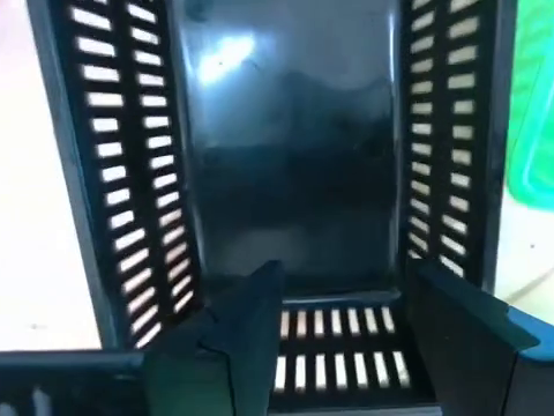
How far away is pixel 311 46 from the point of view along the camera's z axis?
0.14 m

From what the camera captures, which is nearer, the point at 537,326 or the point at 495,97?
the point at 537,326

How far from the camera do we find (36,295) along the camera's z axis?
0.17 meters

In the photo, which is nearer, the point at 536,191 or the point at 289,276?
the point at 536,191

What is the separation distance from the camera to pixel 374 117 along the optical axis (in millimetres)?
140

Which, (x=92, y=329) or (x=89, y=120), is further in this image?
(x=92, y=329)

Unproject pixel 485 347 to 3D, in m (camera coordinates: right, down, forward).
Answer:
(0.037, 0.025, 0.063)

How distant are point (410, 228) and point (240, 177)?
7.0 cm

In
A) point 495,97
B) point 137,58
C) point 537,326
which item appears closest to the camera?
point 537,326

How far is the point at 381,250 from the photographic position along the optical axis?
15.3 cm

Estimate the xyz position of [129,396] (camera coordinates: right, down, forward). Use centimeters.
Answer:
(-1.4, 1.9, 3.8)

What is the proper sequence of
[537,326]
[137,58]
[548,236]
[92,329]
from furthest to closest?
[92,329] > [548,236] > [137,58] > [537,326]

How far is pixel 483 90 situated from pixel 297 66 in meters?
0.07

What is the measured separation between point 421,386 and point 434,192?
0.207ft

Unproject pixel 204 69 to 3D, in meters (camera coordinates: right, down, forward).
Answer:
(-0.027, -0.051, 0.142)

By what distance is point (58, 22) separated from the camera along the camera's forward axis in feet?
0.31

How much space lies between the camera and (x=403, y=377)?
12.0cm

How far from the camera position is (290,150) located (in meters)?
0.15

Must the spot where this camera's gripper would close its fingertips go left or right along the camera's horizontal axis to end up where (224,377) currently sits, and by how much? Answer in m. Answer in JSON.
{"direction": "left", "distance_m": 0.028}

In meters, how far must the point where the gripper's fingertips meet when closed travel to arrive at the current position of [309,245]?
0.05

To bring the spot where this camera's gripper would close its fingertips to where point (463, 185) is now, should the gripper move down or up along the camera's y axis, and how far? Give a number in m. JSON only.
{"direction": "up", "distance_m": 0.027}

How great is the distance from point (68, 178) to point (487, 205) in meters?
0.11

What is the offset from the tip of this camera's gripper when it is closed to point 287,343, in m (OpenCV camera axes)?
(-0.015, 0.031, 0.032)

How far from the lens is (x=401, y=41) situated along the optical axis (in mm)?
133

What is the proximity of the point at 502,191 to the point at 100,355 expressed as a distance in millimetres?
95

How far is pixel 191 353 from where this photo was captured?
0.06 m

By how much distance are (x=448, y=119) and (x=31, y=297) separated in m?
0.18
